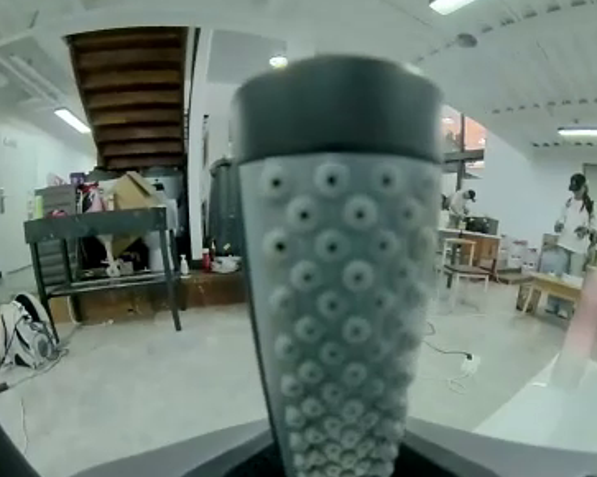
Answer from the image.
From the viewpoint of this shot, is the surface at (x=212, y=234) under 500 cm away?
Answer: yes
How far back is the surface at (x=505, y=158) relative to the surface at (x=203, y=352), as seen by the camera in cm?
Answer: 329 cm
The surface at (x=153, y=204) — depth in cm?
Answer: 192 cm
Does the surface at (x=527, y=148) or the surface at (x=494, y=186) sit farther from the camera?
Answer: the surface at (x=494, y=186)
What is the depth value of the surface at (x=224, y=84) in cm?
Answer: 624 cm
